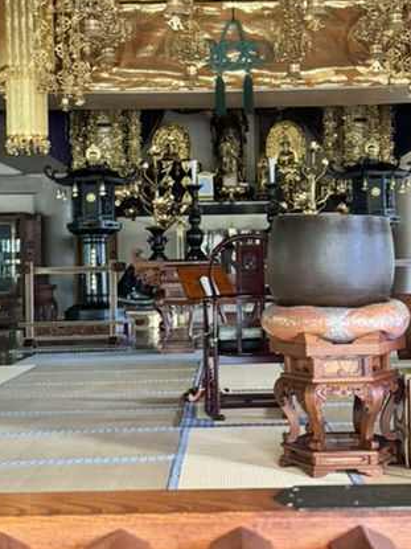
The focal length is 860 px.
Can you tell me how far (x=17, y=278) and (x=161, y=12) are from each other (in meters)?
6.61

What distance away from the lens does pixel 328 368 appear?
3.25 metres

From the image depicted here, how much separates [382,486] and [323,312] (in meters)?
1.81

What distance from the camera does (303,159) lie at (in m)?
12.2

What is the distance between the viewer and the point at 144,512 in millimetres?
1270

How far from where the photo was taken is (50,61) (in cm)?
658

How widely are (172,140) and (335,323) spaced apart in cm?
949

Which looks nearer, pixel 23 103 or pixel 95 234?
pixel 23 103

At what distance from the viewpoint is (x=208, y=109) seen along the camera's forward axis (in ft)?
38.8

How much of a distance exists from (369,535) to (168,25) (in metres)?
6.99

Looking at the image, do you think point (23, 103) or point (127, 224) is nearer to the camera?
point (23, 103)

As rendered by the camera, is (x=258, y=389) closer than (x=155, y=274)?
Yes

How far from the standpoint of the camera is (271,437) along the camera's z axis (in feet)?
13.4

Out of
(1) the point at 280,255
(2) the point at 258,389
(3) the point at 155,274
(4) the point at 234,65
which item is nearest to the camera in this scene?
(1) the point at 280,255

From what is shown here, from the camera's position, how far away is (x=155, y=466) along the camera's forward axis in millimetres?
3455

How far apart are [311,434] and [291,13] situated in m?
4.73

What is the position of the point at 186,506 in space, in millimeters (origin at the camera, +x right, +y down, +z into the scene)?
(-27, 345, 1305)

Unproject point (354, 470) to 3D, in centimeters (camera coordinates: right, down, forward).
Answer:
(58, 76, 335)

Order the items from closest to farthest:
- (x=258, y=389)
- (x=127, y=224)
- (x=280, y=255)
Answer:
(x=280, y=255)
(x=258, y=389)
(x=127, y=224)

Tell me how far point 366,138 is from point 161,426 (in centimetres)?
825

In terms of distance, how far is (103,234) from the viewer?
11399 millimetres

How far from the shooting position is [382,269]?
3.17 meters

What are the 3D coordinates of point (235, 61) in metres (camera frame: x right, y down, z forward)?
(0.27, -1.91, 7.63)
